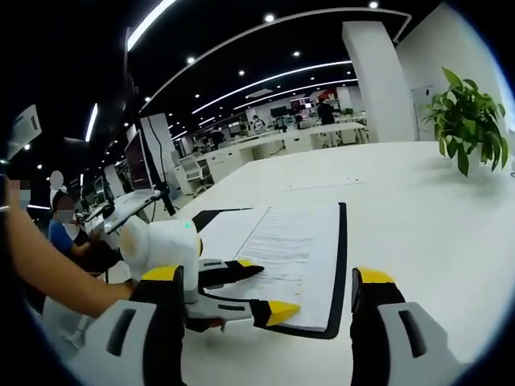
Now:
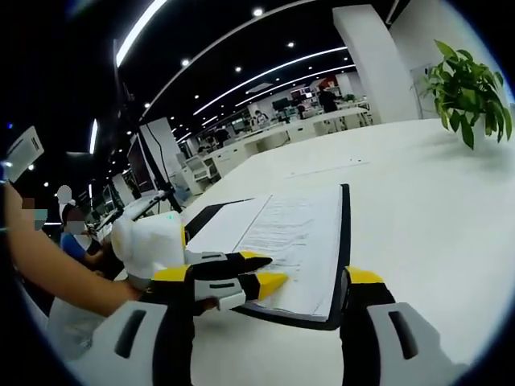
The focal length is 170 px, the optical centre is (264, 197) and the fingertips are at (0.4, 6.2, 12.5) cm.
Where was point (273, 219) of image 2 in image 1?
[271, 232]
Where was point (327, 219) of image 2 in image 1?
[325, 237]
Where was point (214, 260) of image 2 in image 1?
[216, 267]
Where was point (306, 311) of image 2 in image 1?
[306, 323]
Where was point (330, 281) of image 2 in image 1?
[328, 295]
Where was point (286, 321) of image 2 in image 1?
[286, 331]
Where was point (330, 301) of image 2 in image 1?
[328, 314]
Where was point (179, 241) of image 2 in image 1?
[196, 251]
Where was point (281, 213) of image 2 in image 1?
[279, 226]
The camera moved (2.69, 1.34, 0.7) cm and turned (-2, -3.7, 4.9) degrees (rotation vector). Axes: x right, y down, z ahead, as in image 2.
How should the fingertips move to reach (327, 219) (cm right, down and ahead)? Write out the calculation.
In image 1: (325, 237)
Lens distortion: too large to triangulate
Depth by eye ≈ 27.3 cm
Right of the camera ≈ 10.6 cm
Down from the camera ≈ 3.9 cm
Offset = (right, down, depth) − fingertips = (10.6, 3.9, 27.3) − (0.4, 6.2, 12.5) = (10.2, -2.3, 14.8) cm
Between the fingers? no
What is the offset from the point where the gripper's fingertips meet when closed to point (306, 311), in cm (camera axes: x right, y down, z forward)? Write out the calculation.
In image 1: (306, 323)
Lens distortion: too large to triangulate
Depth by eye ≈ 14.8 cm
Right of the camera ≈ 4.5 cm
Down from the camera ≈ 12.2 cm
Offset = (right, down, depth) − fingertips = (4.5, 12.2, 14.8) − (0.4, 6.2, 12.5) = (4.1, 6.0, 2.3) cm
Between the fingers? no
